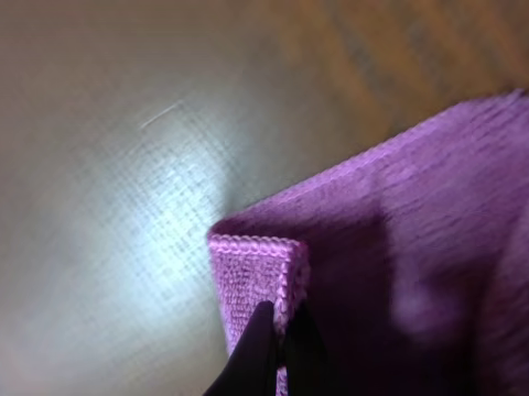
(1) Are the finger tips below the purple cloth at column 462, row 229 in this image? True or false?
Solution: True.
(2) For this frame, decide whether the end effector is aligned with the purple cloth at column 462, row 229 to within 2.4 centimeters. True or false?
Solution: False.
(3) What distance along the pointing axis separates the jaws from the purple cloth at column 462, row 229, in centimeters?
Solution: ~1.9 centimeters.
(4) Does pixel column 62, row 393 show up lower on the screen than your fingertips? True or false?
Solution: True.
